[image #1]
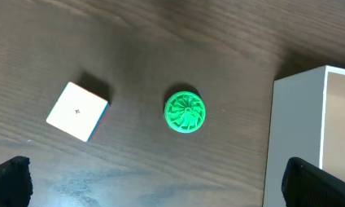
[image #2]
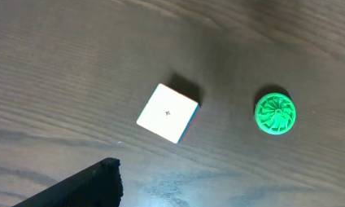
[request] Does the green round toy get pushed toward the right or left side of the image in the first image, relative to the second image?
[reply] Left
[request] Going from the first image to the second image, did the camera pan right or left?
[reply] Left
